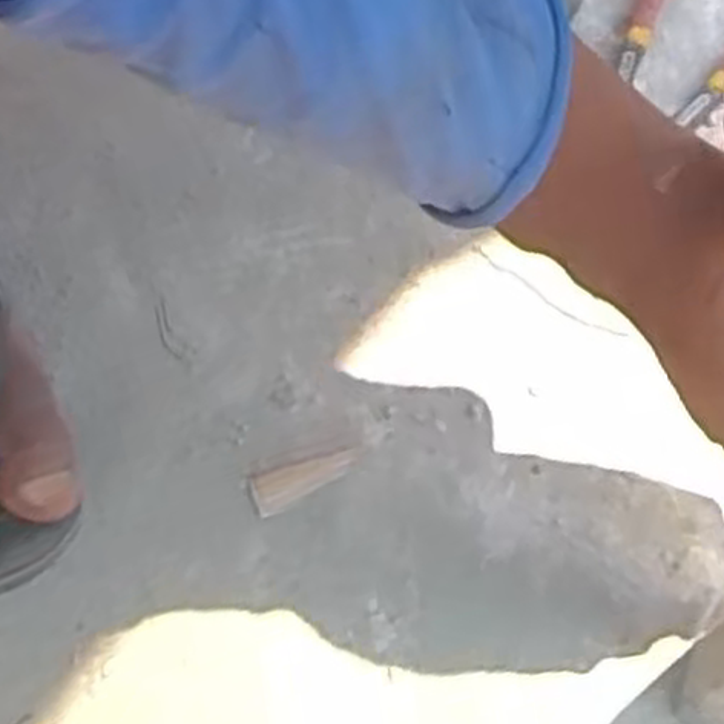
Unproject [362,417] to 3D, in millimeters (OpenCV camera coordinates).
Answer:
(0, 23, 476)

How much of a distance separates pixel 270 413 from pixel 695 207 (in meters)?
0.21

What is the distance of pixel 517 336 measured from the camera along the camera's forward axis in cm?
49.7

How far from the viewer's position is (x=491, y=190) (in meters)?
0.31

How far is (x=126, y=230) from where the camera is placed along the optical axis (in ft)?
1.70

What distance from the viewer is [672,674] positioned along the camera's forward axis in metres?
0.43

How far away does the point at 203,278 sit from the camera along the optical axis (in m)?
0.51

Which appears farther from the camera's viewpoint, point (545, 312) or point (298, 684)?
point (545, 312)

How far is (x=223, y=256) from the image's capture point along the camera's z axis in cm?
51.0

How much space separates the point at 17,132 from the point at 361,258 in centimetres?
17.3

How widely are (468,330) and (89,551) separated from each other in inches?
7.08

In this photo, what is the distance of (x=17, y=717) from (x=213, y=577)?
0.273ft

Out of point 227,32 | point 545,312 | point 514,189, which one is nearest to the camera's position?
point 227,32

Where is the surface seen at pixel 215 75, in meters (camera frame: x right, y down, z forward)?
(-0.034, -0.067, 0.264)

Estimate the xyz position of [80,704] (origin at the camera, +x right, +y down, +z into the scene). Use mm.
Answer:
(-100, 121, 419)

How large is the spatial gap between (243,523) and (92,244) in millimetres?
149

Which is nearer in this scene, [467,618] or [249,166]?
[467,618]

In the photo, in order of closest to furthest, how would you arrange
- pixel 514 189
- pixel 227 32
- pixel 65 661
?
pixel 227 32 → pixel 514 189 → pixel 65 661

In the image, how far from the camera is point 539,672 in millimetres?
431

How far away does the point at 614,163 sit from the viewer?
33.0cm

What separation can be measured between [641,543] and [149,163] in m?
0.28

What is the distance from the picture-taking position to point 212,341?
0.49m

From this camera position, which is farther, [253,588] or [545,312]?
[545,312]
